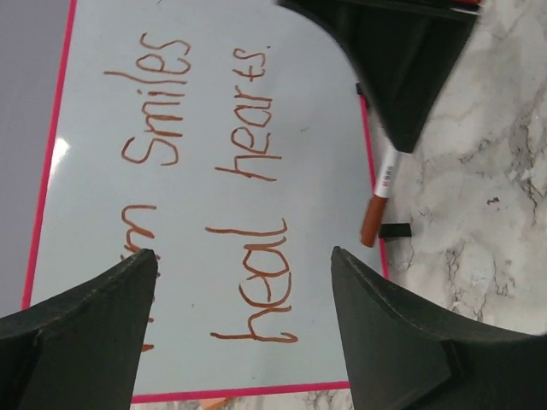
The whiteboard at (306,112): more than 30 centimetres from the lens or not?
Yes

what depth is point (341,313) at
Approximately 13.0 centimetres

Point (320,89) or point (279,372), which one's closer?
Point (279,372)

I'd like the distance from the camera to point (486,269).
Approximately 31.4 centimetres

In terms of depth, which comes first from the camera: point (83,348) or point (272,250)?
Point (83,348)

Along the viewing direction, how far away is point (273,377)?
Approximately 28.7 centimetres

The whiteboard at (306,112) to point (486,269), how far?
Approximately 21.6 centimetres

